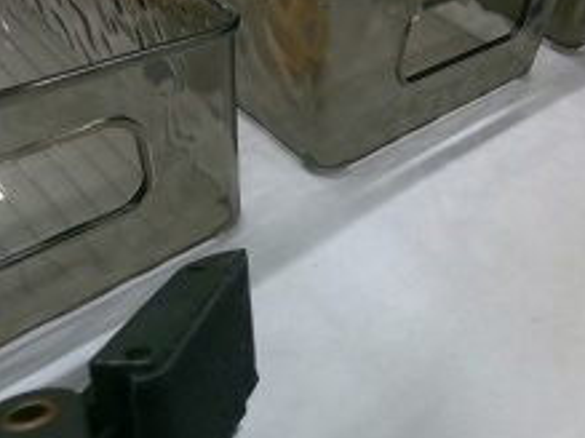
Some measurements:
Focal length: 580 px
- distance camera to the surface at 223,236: 0.210 metres.
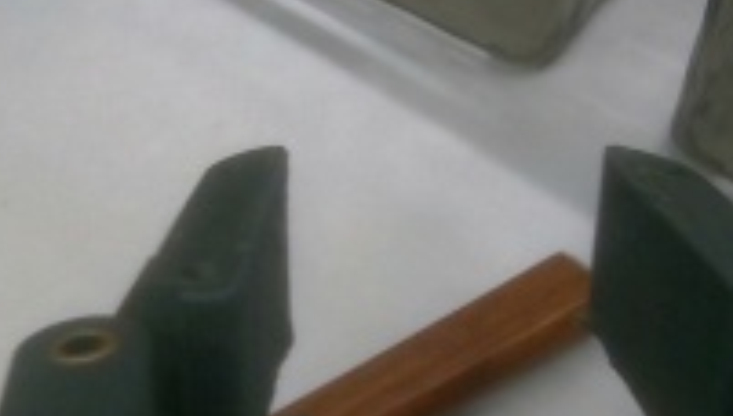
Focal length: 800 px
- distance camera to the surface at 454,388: 0.141 metres.
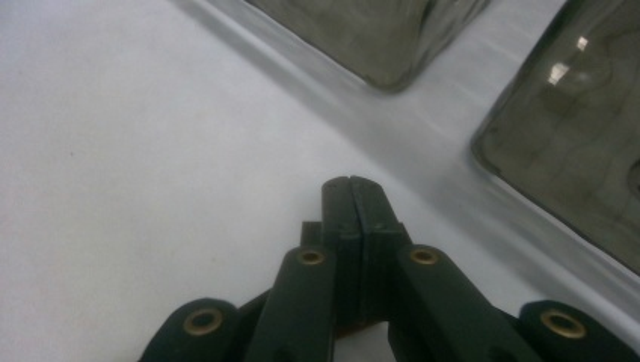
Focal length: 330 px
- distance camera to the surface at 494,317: 0.053 metres.
